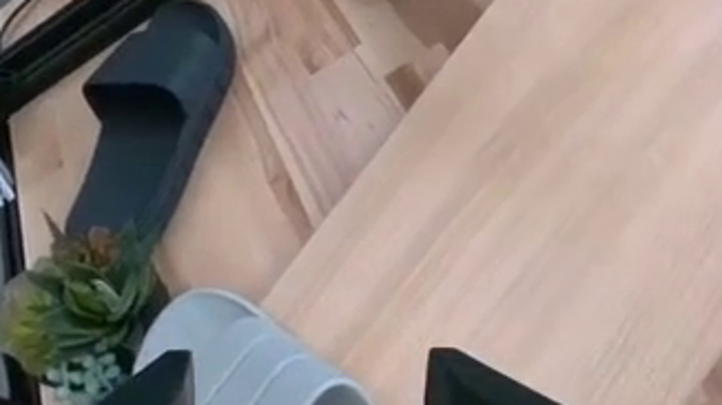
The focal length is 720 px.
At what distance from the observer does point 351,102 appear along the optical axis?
51.1 centimetres

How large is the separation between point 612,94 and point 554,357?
0.14 metres

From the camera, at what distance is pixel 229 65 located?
0.56 meters

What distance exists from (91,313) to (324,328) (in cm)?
12.9

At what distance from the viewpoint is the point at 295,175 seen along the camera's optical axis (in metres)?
0.49

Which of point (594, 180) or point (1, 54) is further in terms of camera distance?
point (1, 54)

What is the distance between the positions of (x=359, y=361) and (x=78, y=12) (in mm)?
495

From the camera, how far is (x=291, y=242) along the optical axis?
0.47 metres

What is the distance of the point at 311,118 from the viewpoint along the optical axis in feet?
1.70

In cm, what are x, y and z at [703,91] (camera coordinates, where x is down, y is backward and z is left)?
(-5.1, -37.0, -15.8)

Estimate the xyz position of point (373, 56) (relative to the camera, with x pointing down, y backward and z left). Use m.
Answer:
(-0.103, -0.526, -0.006)

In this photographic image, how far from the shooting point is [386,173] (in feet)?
1.34

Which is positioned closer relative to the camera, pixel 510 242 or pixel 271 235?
pixel 510 242

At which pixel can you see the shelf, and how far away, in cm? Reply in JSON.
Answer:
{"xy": [570, 167], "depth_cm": 37.3}

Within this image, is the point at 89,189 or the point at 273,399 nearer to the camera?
the point at 273,399

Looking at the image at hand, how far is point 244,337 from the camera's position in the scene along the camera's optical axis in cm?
33.6

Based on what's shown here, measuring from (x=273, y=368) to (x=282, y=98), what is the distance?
0.28 m

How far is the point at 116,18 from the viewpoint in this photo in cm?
64.8
